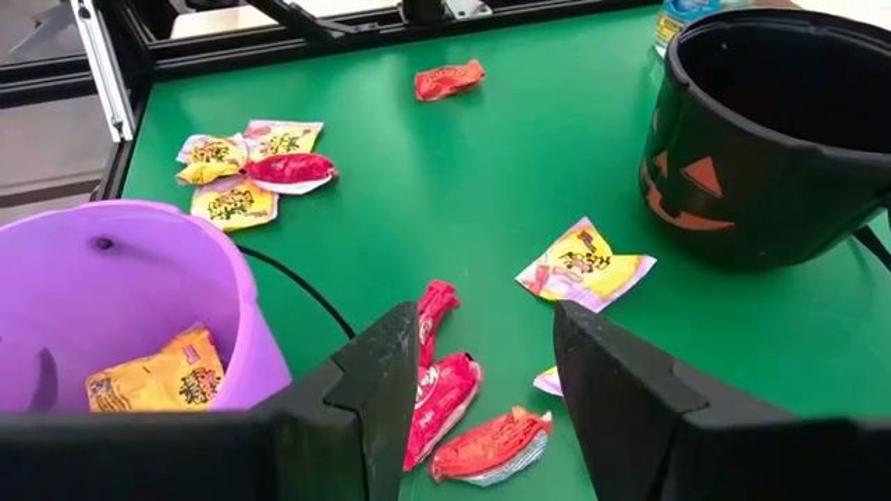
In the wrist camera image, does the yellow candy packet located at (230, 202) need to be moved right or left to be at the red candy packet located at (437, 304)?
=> Right.
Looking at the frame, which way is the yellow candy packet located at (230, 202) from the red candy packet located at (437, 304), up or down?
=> Up.
